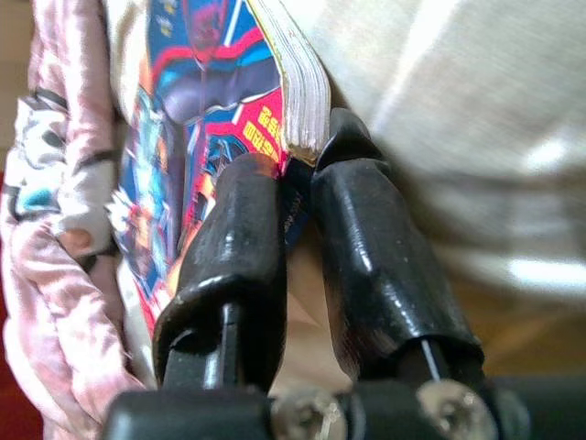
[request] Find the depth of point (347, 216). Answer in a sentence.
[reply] That's 0.071 meters.
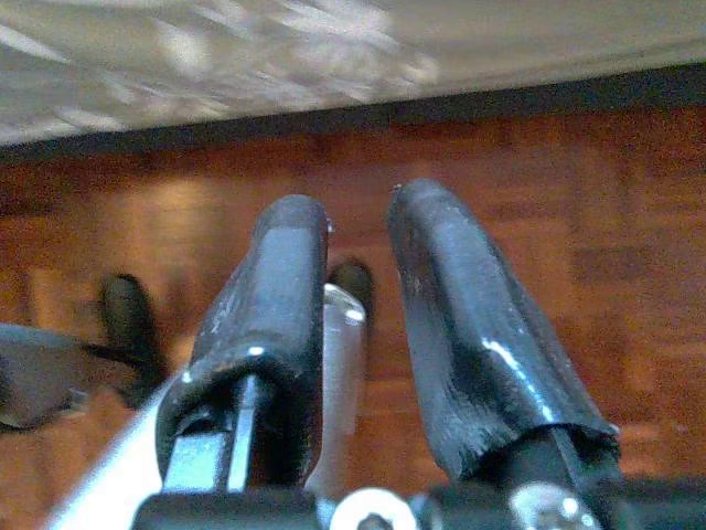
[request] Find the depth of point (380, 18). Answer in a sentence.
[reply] That's 0.363 meters.
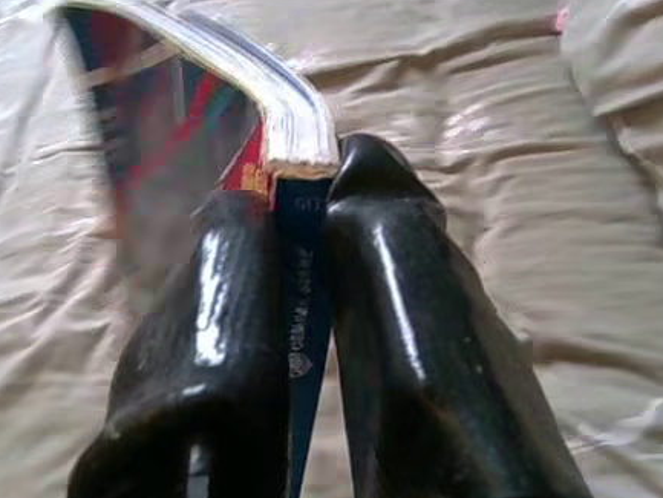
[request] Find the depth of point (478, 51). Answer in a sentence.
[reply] That's 0.643 meters.
